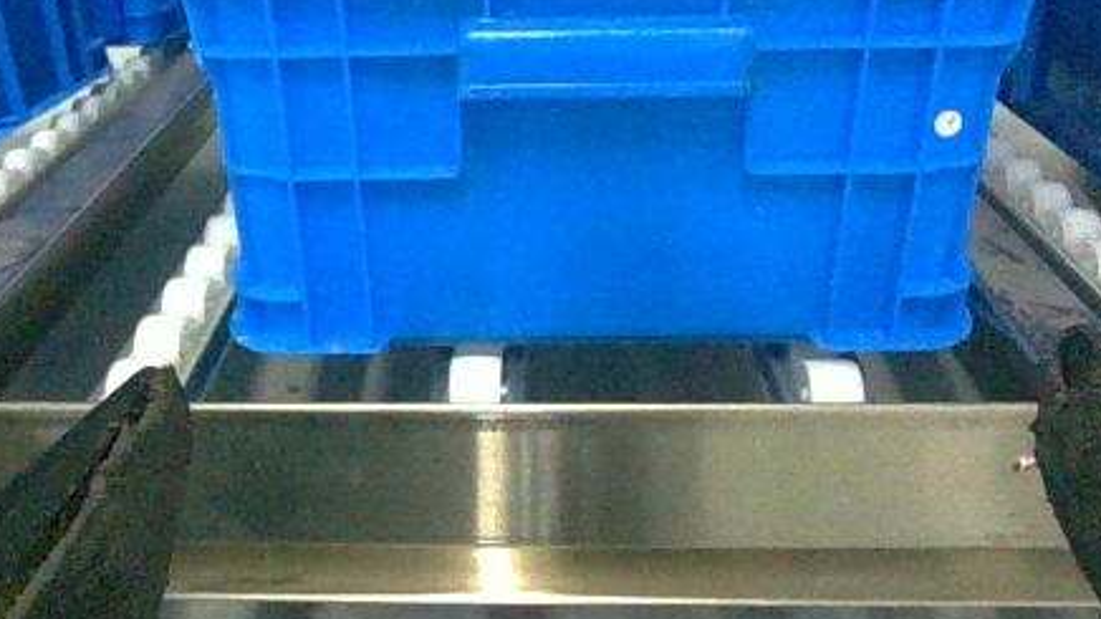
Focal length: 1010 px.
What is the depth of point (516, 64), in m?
0.354
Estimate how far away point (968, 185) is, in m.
0.391
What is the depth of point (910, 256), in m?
0.403
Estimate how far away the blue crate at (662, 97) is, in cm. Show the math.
Real size ≈ 28.8 cm
Endpoints: (219, 100), (991, 96)
Size in the image = √((991 - 219)² + (100 - 96)²) = 772 px
Distance = focal length · real size / size in the image = 1010 · 28.8 / 772 = 37.7 cm
